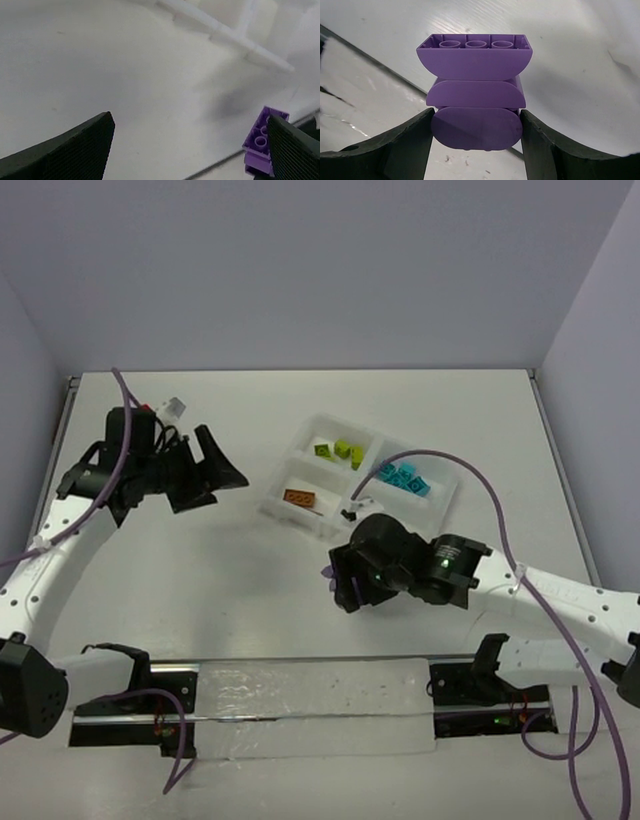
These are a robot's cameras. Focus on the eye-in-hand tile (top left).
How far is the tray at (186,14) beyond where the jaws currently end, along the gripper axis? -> 15.3cm
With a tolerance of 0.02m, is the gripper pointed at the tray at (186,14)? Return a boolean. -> False
